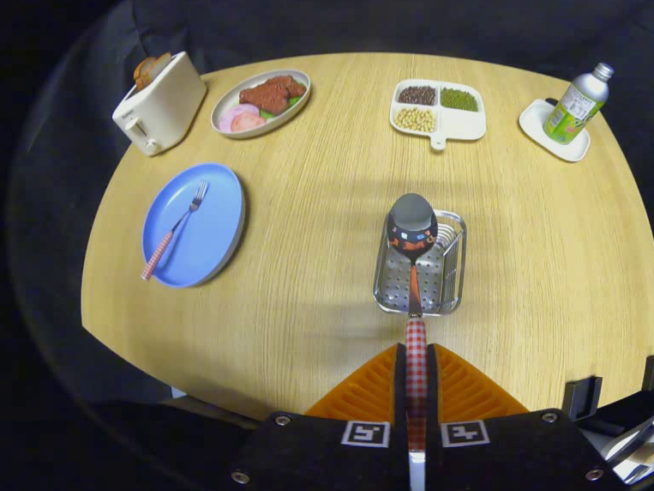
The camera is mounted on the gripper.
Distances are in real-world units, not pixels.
Please compute the straight-line distance between the spot at pixel (304, 387) and the spot at pixel (536, 84). Roughly is fine.
About 76cm
Please report the distance between the lens and the spot at pixel (531, 386). Roughly is fine.
About 23cm
From the camera, how far is the spot at pixel (462, 40)? Roughly is fine.
About 44cm
Determine whether the spot at pixel (534, 70) or the spot at pixel (536, 84) is closer to the camera.
The spot at pixel (536, 84)
